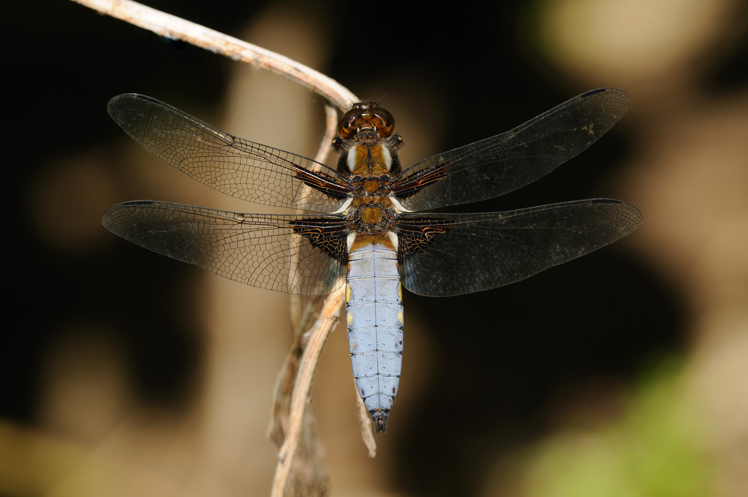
i need the depth for the dragonfly seen at (371, 216)
In millimeters, please. 65
What is the longest measurement of the dragonfly seen at (371, 216)? In millimeters, please. 73
